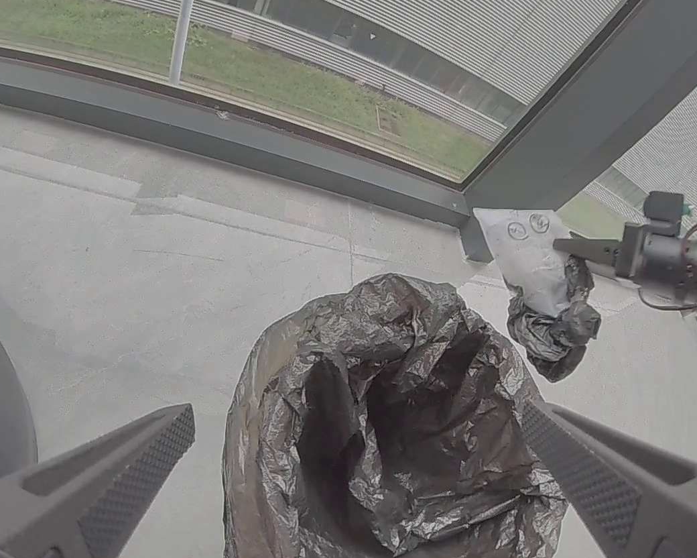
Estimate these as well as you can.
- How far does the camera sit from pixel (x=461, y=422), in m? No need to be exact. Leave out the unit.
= 0.28
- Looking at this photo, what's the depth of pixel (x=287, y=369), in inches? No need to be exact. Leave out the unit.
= 7
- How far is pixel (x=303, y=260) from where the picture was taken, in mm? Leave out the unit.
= 528
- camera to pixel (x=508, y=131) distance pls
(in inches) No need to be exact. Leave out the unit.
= 24
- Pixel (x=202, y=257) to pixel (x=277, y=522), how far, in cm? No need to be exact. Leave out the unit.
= 38
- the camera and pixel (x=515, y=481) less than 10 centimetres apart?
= No.
